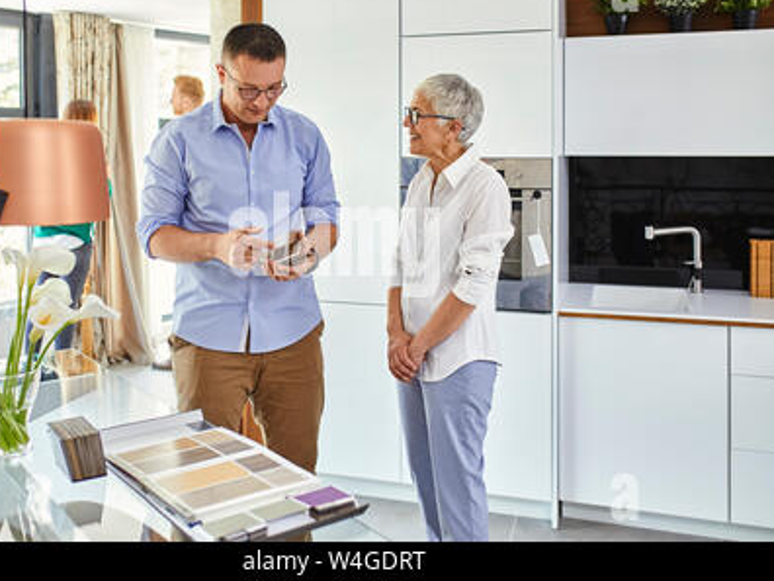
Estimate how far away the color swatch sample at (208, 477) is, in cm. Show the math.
Opposite edges: (160, 487), (242, 467)
Actual size ≈ 14.8 cm
Apparent size = sqrt((242 - 160)^2 + (487 - 467)^2) = 84 px
Focal length ≈ 880 px
Distance from the camera = focal length * actual size / apparent size = 880 * 14.8 / 84 = 155.0 cm
